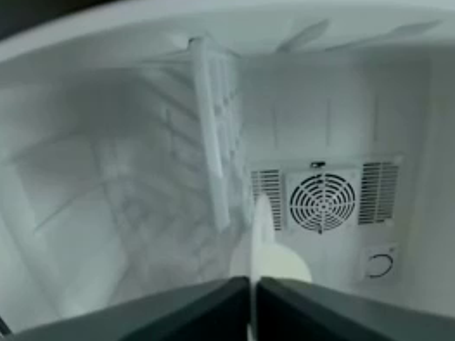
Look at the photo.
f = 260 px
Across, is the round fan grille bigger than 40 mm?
Yes
